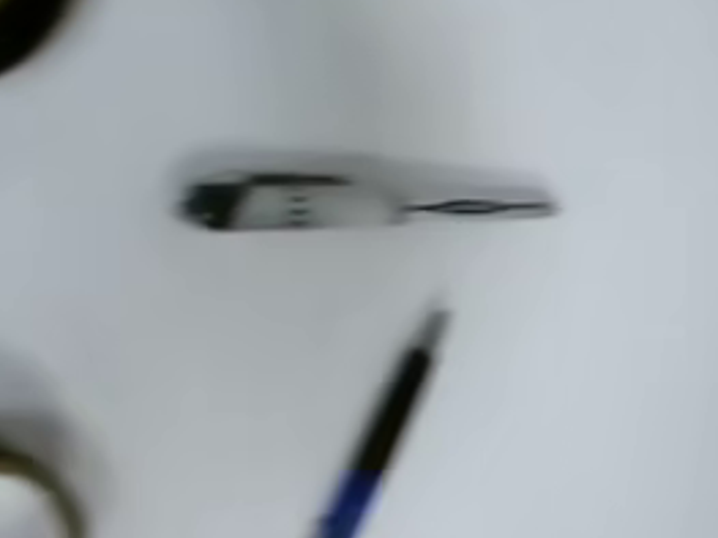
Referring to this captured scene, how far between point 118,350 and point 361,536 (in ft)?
0.287

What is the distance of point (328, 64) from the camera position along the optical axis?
221 millimetres

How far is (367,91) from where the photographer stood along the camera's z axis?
22.8 centimetres

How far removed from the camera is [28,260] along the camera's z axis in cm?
19.0

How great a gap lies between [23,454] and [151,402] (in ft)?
0.110

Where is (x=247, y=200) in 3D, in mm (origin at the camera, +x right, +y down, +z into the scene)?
(-24, -14, 209)

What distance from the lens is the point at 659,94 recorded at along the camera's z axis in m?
0.293

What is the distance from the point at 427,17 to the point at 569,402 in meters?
0.129

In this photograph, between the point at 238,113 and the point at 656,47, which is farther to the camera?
the point at 656,47

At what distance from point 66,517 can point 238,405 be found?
49 millimetres

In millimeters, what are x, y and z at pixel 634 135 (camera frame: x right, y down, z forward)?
(87, -43, 290)

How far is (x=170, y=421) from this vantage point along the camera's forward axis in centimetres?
21.2

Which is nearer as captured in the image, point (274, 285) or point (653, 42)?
point (274, 285)

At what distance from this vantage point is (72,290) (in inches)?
7.69

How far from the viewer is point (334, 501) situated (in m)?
0.243

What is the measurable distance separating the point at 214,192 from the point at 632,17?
0.148m

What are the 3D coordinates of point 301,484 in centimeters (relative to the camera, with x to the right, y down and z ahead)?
(-1.5, 5.5, 23.6)

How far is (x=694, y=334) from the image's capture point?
326mm

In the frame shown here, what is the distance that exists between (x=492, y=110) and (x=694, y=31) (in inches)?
3.70

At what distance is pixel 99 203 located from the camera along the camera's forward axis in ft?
0.641
